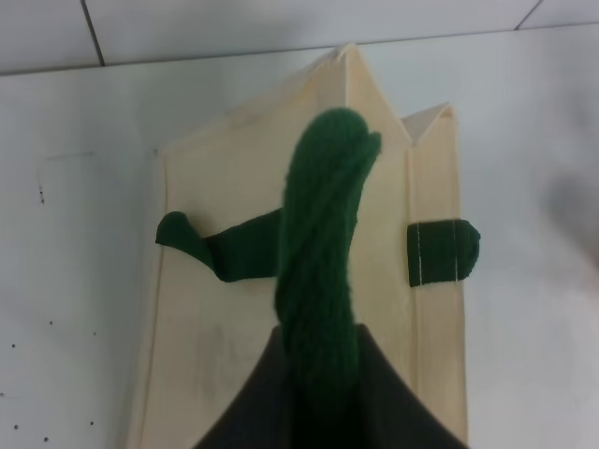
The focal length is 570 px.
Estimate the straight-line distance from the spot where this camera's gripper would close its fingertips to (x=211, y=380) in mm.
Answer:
320

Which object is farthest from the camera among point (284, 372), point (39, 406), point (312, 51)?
point (312, 51)

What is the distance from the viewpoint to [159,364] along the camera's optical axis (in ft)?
1.469

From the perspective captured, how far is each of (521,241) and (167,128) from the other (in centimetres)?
34.0

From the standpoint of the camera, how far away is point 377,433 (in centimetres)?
8.2

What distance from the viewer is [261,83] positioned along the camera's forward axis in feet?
1.710

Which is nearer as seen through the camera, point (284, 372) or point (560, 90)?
point (284, 372)

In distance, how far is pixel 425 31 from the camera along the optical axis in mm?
551

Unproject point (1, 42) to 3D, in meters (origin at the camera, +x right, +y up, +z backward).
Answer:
(-0.237, 0.145, -0.447)

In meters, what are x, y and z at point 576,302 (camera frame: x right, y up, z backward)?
(0.251, -0.069, -0.530)

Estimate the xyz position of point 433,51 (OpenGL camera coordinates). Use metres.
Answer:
(0.126, 0.172, -0.558)

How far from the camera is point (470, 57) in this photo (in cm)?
56.4

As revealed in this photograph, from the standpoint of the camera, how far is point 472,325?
0.508 m

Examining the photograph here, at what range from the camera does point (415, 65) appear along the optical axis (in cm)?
55.2

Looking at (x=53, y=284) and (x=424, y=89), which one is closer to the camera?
(x=53, y=284)

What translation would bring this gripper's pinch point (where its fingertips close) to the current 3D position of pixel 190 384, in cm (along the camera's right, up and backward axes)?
(-9.0, -8.9, -30.9)

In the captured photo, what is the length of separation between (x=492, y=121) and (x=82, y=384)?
43.4cm

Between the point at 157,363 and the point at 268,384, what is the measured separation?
1.244 ft

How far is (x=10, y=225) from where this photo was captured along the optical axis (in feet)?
1.514

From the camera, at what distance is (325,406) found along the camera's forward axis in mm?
94

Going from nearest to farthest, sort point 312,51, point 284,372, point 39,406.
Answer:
1. point 284,372
2. point 39,406
3. point 312,51

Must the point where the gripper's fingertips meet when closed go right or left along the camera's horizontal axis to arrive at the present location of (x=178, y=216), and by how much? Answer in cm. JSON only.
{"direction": "left", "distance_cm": 10.4}

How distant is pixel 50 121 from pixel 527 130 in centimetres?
43.8

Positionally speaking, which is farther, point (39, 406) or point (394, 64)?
point (394, 64)

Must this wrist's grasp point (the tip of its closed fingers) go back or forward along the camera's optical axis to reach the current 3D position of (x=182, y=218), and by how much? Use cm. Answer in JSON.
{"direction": "forward", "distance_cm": 32.7}

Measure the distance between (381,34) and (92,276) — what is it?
1.114 feet

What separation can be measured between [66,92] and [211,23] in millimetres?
138
